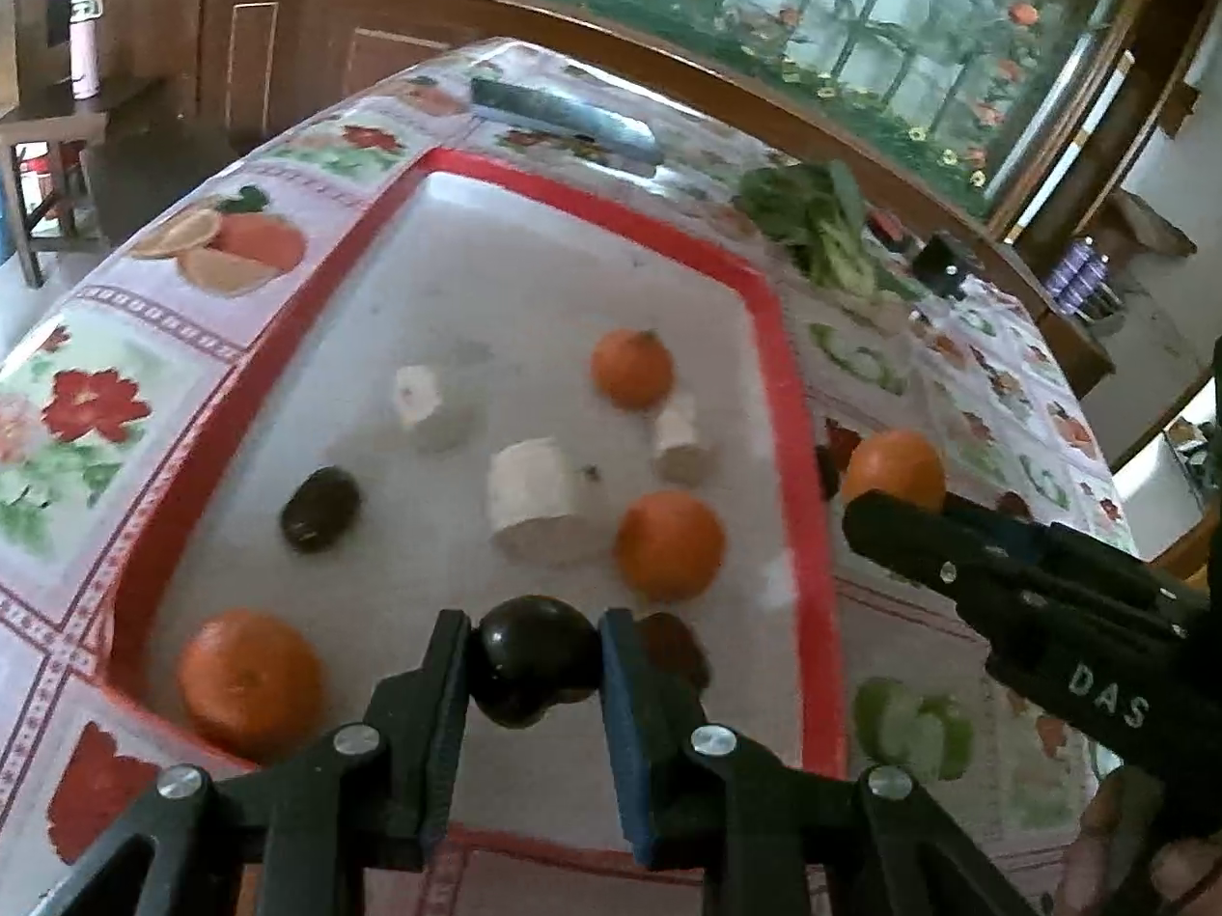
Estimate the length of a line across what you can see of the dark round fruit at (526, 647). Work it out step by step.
Real size ≈ 2.3 cm
Opposite edges: (504, 601), (555, 705)
Size in pixels = sqrt((555 - 504)^2 + (705 - 601)^2) = 116 px
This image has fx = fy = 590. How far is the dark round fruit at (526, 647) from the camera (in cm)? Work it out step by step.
Depth = focal length * real size / size in pixels = 590 * 2.3 / 116 = 11.7 cm
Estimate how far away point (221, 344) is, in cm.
19.9
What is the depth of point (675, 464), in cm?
22.0
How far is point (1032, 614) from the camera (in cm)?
8.4
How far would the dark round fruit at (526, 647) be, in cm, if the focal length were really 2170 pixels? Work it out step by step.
Depth = focal length * real size / size in pixels = 2170 * 2.3 / 116 = 43.0 cm
